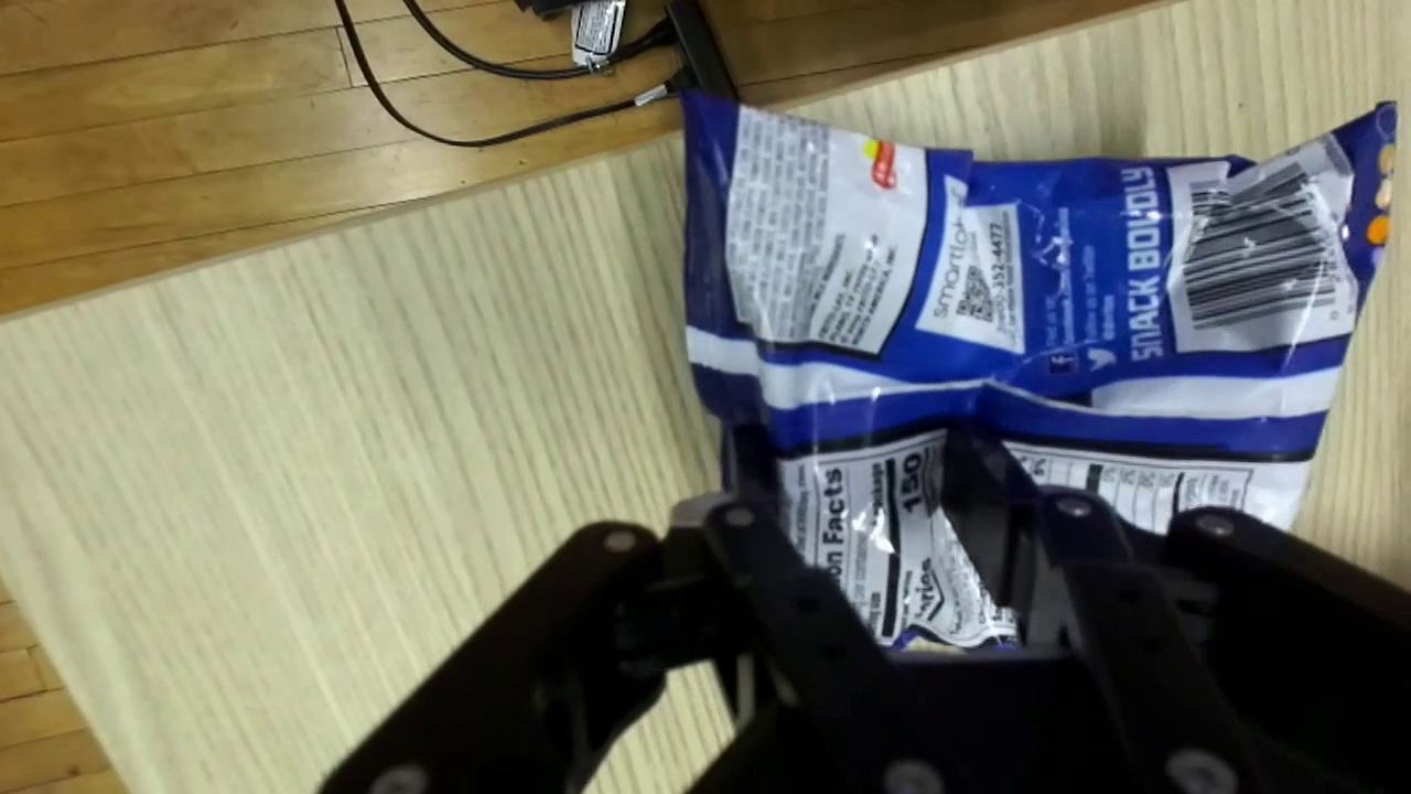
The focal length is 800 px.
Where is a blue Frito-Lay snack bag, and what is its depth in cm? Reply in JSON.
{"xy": [1099, 307], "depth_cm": 15.4}
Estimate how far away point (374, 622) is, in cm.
19.4
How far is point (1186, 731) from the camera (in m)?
0.073
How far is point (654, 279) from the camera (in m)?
0.182
